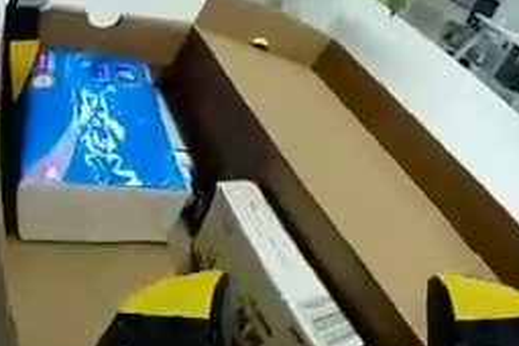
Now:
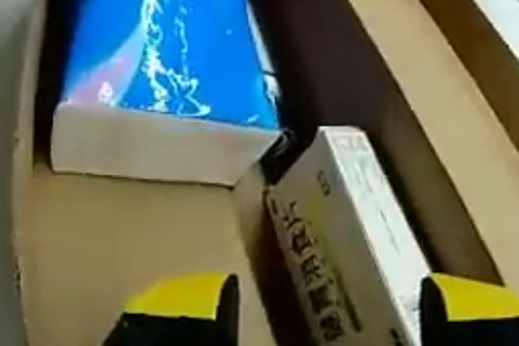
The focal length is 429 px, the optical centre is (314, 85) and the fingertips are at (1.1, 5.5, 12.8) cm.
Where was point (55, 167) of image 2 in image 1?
[22, 236]
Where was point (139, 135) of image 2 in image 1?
[82, 204]
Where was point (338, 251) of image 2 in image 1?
[246, 277]
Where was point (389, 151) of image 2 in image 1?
[277, 194]
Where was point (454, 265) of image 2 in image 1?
[338, 274]
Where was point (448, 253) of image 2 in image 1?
[333, 265]
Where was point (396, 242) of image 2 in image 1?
[286, 262]
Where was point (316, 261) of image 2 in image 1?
[234, 289]
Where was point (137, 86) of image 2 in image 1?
[75, 166]
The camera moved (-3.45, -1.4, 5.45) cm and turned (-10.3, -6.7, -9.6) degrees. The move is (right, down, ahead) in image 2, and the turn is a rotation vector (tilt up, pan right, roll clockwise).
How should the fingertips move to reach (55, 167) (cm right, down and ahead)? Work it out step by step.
Match in image 1: (22, 236)
Lens distortion: too large to triangulate
Estimated depth ≈ 16.4 cm
Right of the camera ≈ -11.6 cm
Down from the camera ≈ 3.7 cm
Offset = (right, down, depth) - fingertips = (-11.6, 3.7, 16.4) - (1.1, 5.5, 12.8) = (-12.7, -1.8, 3.6) cm
Would the fingertips close on that exact spot? no
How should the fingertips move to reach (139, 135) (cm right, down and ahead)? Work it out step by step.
Match in image 1: (82, 204)
Lens distortion: too large to triangulate
Estimated depth ≈ 16.5 cm
Right of the camera ≈ -7.2 cm
Down from the camera ≈ 2.0 cm
Offset = (right, down, depth) - fingertips = (-7.2, 2.0, 16.5) - (1.1, 5.5, 12.8) = (-8.3, -3.5, 3.7) cm
Would the fingertips close on that exact spot? no
